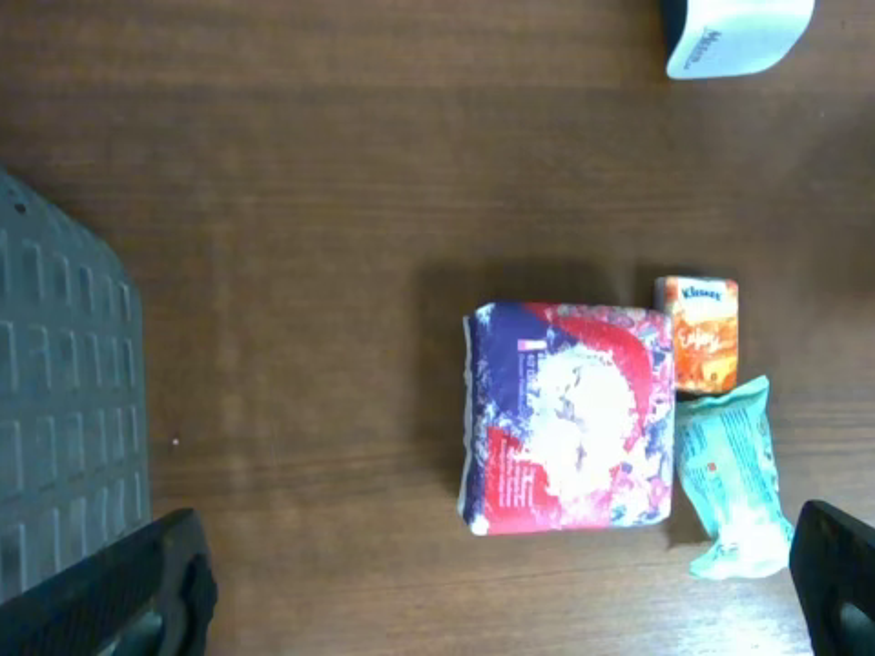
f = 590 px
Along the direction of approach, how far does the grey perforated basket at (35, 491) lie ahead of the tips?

0.110 metres

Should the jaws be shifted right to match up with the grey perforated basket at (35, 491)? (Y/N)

N

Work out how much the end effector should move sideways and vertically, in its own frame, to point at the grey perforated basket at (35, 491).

0.187 metres to the left, 0.088 metres down

